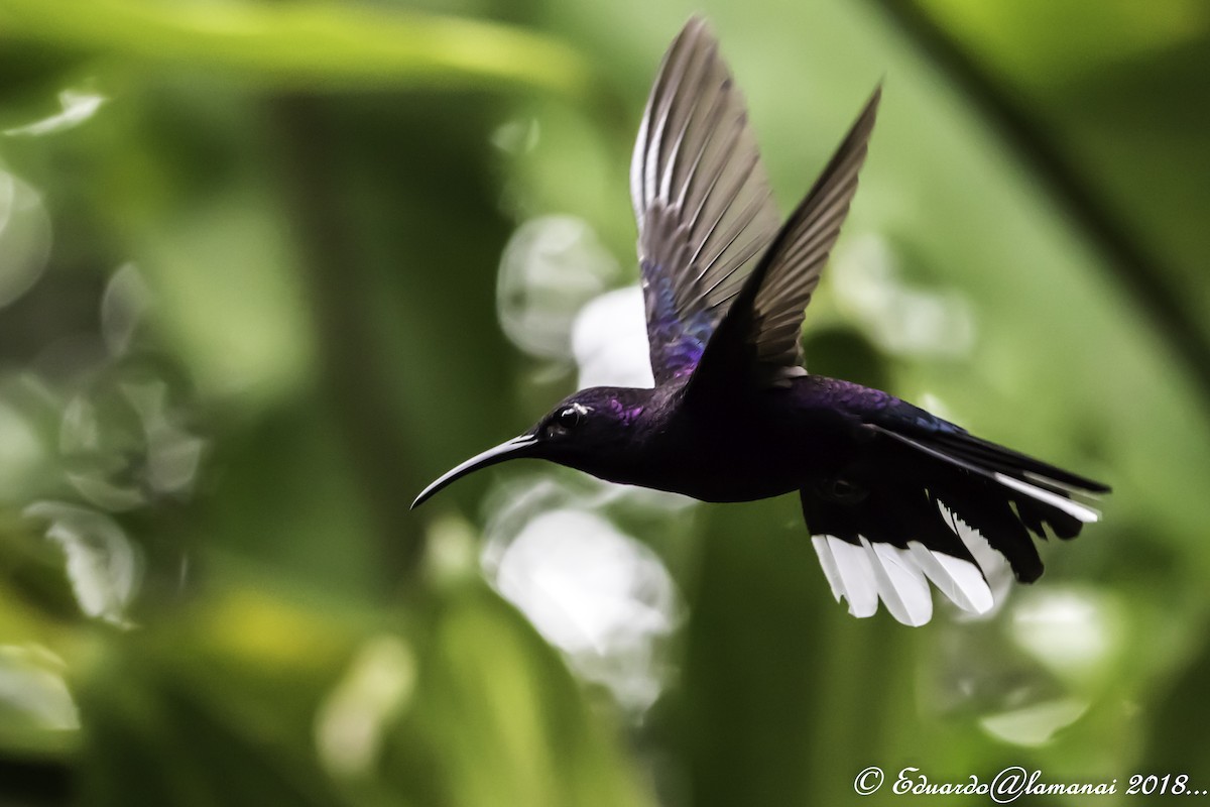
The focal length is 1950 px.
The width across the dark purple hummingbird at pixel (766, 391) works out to eleven centimetres.
